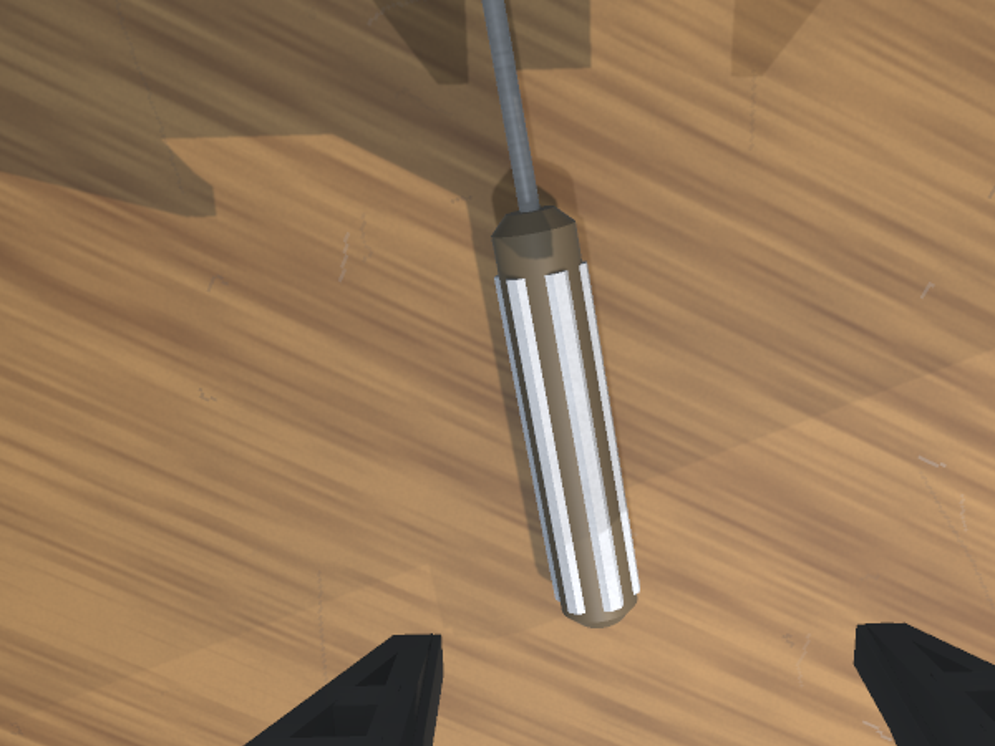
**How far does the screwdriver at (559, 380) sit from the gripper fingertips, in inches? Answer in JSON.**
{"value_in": 2.8}

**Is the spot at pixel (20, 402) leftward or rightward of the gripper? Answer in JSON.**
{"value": "left"}

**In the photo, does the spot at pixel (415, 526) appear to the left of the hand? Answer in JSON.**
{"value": true}

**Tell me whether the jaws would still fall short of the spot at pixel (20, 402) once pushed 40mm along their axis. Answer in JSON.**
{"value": true}

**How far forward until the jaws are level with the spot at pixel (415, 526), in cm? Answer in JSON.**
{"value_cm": 8.6}

